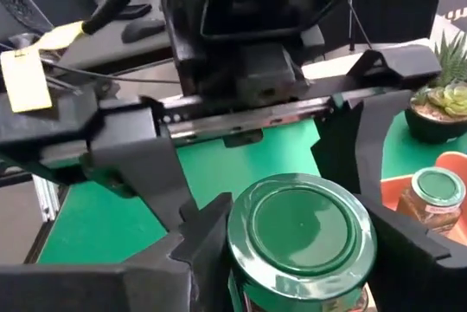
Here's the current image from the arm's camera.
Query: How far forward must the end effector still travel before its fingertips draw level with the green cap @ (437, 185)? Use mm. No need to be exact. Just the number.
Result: 135
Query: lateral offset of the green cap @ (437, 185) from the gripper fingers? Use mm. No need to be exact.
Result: 145 right
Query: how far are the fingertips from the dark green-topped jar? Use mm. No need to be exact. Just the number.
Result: 30
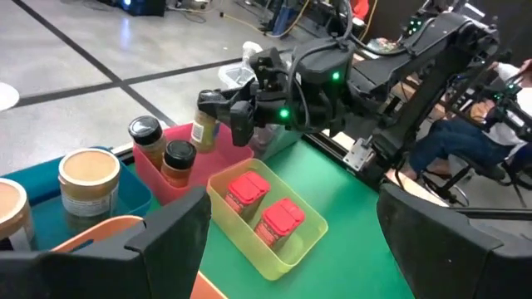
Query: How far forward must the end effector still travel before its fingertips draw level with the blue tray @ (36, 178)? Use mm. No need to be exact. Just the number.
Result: 213
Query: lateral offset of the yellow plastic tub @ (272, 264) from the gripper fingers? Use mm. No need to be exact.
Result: 6 left
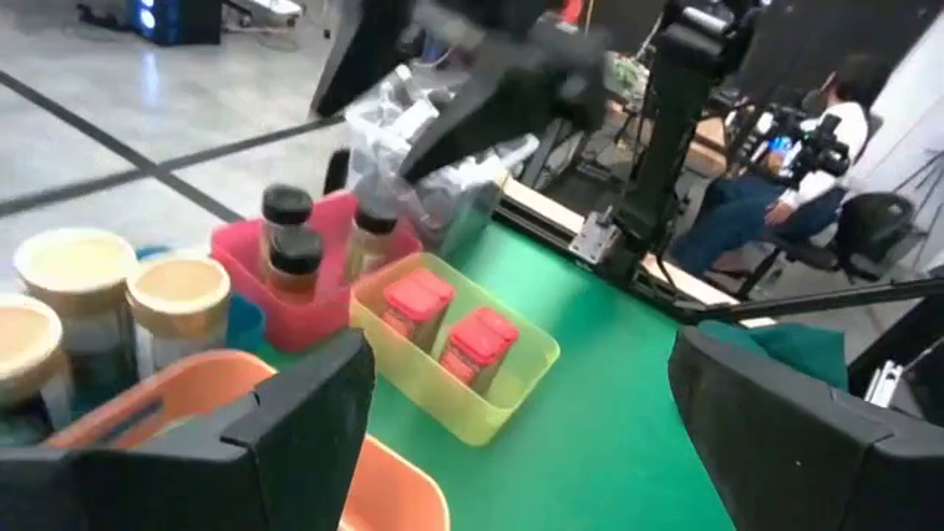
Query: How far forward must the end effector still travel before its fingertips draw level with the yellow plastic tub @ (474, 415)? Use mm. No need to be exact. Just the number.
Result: 246
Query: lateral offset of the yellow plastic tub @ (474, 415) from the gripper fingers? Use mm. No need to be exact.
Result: 13 left
